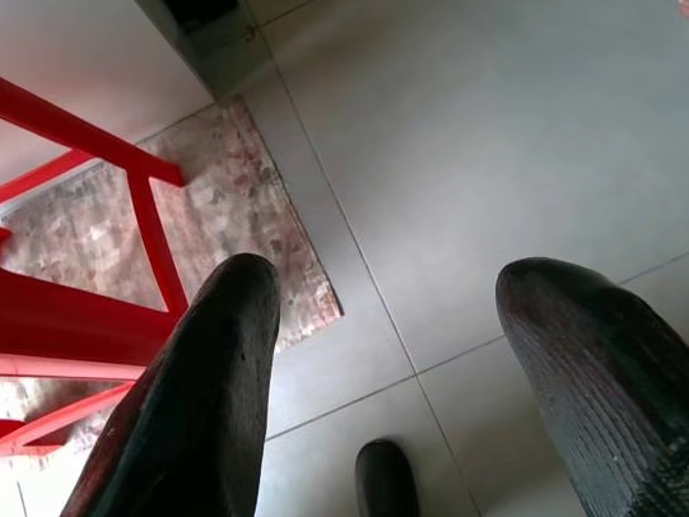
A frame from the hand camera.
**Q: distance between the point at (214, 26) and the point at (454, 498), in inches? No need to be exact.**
30in or so.

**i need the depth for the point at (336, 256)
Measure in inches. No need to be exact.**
Close to 28in.

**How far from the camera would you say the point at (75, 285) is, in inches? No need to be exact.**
About 30in.

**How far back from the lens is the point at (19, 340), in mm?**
Roughly 385mm.

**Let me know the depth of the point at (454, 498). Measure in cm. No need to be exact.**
The point at (454, 498) sits about 63cm away.

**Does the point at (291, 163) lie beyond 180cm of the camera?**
no

